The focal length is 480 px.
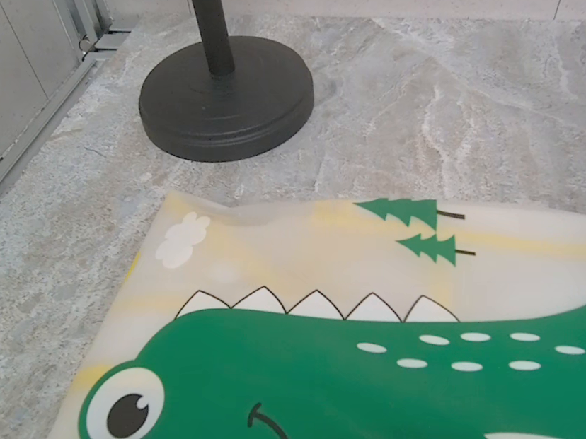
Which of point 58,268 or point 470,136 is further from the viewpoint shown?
point 470,136

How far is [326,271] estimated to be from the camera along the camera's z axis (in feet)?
0.604

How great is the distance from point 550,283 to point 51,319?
20.9cm

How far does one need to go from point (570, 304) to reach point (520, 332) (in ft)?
0.073

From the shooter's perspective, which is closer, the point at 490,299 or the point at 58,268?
the point at 490,299

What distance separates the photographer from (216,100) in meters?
0.296

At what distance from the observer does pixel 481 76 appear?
311mm

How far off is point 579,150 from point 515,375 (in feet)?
0.533

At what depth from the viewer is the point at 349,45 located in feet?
1.160

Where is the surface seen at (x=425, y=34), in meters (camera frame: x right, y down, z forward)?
(0.097, -0.127, 0.354)

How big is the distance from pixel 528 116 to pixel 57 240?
0.271 metres

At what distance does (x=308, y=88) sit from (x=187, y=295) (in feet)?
0.523

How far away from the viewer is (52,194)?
27.4cm

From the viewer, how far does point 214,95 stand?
0.299 meters

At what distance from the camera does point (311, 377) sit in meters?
0.149

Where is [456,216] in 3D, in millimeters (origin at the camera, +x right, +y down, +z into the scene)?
(67, -1, 195)

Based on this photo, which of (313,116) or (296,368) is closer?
(296,368)

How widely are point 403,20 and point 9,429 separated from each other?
0.348m

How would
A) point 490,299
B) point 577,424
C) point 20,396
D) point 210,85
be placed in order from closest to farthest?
point 577,424 < point 490,299 < point 20,396 < point 210,85

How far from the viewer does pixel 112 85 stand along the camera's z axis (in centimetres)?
34.7

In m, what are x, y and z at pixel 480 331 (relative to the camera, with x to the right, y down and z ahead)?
(0.063, 0.036, 0.157)

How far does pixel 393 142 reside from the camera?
0.907ft

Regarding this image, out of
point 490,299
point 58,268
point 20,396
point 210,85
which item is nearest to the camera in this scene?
point 490,299
